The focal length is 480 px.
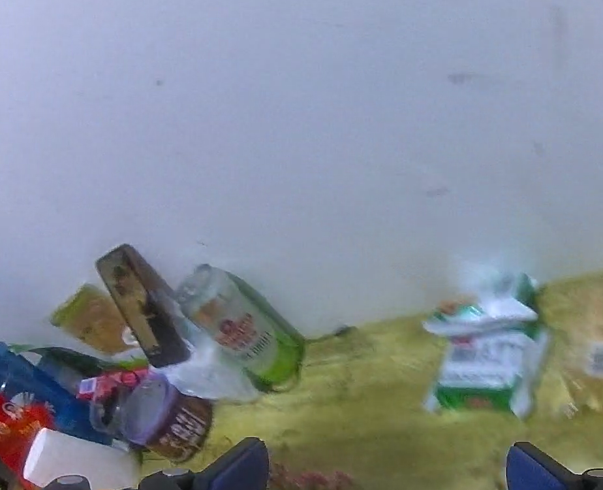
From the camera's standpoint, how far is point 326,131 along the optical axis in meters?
0.40

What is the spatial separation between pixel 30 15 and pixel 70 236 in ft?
0.96

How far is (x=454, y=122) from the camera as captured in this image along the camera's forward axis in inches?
14.05

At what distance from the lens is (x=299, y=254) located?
50.4 centimetres

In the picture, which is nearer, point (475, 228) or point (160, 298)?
point (475, 228)

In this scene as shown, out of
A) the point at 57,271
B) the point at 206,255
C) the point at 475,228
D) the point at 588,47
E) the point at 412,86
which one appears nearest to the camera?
the point at 588,47

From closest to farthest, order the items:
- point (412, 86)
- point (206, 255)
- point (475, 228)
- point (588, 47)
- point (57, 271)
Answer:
point (588, 47) < point (412, 86) < point (475, 228) < point (206, 255) < point (57, 271)

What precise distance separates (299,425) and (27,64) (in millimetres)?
486

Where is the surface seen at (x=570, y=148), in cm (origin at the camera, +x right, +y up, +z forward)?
(20.5, 8.3, 33.8)

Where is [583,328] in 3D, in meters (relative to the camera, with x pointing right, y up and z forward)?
(0.220, -0.061, 0.333)

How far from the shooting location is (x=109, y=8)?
14.16 inches

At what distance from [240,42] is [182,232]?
9.20 inches

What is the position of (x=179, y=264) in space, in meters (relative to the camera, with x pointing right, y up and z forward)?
(-0.144, -0.019, 0.563)

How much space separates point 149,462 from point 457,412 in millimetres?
459

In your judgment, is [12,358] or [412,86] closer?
[412,86]

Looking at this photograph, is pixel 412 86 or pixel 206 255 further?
pixel 206 255

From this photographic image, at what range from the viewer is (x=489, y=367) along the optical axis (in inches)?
14.94

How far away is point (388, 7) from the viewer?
1.019 feet

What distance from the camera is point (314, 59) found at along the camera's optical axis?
35.4 cm

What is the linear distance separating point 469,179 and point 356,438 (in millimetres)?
271

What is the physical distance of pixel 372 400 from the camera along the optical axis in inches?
18.73

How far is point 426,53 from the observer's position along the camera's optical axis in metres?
0.33

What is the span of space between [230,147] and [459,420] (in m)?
0.32
